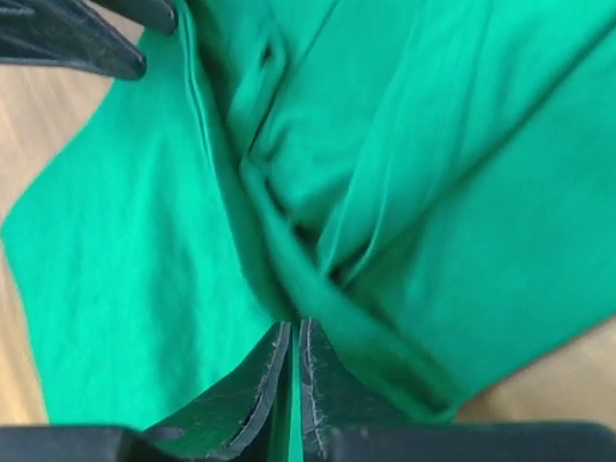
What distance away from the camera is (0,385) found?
0.32m

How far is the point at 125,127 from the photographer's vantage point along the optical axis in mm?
264

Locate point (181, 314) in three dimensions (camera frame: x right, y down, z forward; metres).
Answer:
(-0.055, 0.037, 0.227)

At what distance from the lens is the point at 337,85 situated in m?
0.20

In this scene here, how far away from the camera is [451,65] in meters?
0.18

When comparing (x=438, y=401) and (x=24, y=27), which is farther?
(x=24, y=27)

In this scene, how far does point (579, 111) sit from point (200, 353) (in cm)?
16.7

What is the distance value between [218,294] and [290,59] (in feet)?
0.33

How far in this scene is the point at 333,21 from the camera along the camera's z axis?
0.21m

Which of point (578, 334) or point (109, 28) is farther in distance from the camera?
point (109, 28)

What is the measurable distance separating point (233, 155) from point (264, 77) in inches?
1.27

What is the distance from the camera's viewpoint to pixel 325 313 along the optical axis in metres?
0.18

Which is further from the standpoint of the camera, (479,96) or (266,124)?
(266,124)

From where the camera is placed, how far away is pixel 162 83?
247mm

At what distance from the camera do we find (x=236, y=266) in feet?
0.71

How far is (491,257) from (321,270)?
0.06m

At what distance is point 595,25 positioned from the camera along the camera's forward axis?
0.529ft

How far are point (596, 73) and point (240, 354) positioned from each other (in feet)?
0.52

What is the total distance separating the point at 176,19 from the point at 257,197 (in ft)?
0.24

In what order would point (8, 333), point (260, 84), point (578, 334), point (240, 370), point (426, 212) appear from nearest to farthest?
point (240, 370)
point (578, 334)
point (426, 212)
point (260, 84)
point (8, 333)

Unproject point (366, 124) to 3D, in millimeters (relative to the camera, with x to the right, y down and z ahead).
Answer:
(21, -38, 191)

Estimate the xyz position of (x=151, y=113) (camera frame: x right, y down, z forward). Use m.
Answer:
(-0.074, -0.055, 0.253)

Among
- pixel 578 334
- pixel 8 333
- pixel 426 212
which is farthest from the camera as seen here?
pixel 8 333
